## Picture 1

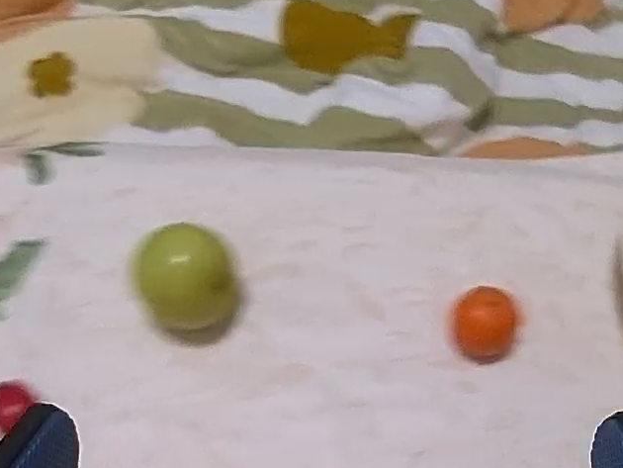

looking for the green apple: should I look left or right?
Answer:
left
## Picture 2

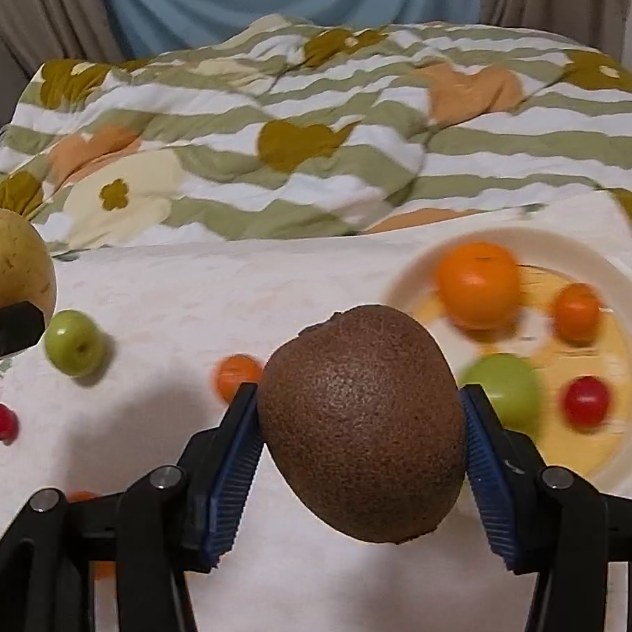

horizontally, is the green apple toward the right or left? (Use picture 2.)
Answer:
left
